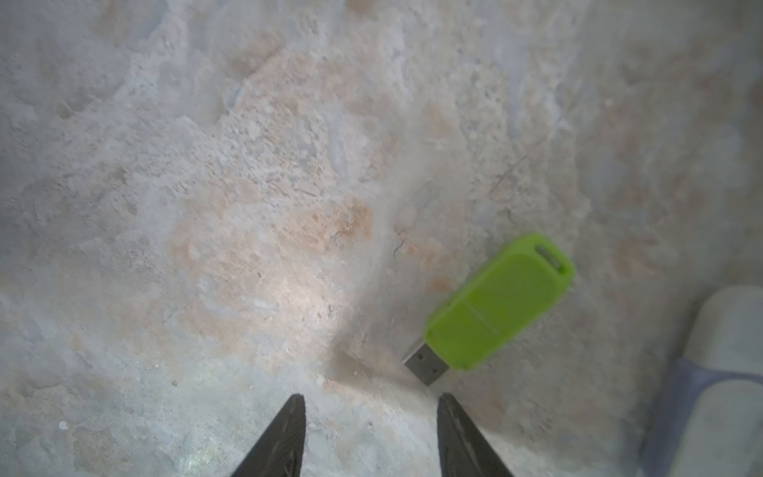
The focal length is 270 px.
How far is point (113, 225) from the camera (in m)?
0.124
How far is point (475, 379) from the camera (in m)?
0.094
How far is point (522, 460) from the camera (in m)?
0.096
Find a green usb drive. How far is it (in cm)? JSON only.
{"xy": [523, 279], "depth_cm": 7.4}
